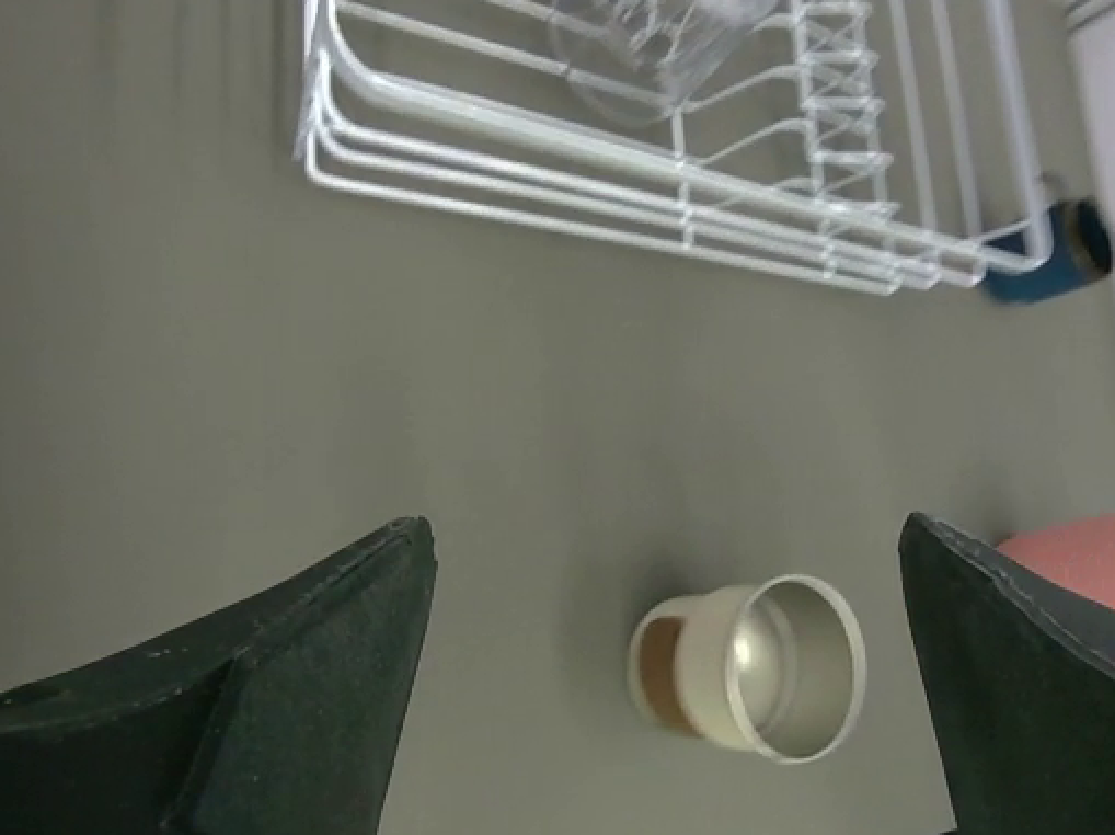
Always grabbing the rightmost remaining item in view, which of the dark blue mug @ x=1083, y=255 or the cup @ x=776, y=638 gets picked second?
the cup

Would a coin placed midway between the cup @ x=776, y=638 and the dark blue mug @ x=1083, y=255 be on the left of the dark blue mug @ x=1083, y=255 in the photo?
yes

